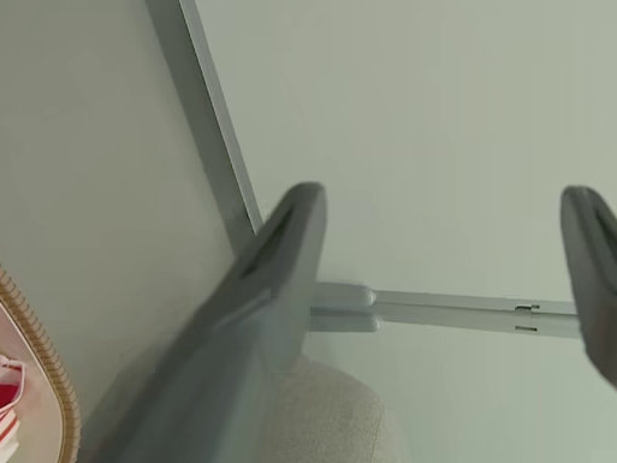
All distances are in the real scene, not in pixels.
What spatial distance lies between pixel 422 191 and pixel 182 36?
394mm

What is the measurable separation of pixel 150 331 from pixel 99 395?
103 millimetres

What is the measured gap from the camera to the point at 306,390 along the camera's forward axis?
709 mm

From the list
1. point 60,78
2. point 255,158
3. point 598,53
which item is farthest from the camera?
point 255,158

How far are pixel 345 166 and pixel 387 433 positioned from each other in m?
0.345

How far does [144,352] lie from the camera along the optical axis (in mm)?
820

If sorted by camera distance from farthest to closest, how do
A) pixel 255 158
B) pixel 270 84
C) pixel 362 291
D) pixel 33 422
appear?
pixel 362 291 > pixel 255 158 > pixel 270 84 > pixel 33 422

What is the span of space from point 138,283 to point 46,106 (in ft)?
0.833

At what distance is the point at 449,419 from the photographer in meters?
1.141

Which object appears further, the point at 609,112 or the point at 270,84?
the point at 270,84

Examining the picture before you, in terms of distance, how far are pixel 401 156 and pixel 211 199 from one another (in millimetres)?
317

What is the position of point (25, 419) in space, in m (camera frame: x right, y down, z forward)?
(-0.209, 0.140, 0.502)

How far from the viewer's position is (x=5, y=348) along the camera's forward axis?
18.47 inches

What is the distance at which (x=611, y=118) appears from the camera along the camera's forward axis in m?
0.634

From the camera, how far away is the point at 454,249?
2.793ft

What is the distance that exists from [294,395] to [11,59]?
45.0cm

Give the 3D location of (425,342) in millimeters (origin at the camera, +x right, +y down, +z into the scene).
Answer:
(203, 189, 1015)

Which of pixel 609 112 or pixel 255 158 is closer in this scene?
pixel 609 112

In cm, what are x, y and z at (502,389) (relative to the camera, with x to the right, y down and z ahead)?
(34.6, 28.3, 103.7)

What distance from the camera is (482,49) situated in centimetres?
63.4

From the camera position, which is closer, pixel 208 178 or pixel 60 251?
pixel 60 251

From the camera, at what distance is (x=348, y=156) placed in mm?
799

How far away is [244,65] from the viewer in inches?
29.69
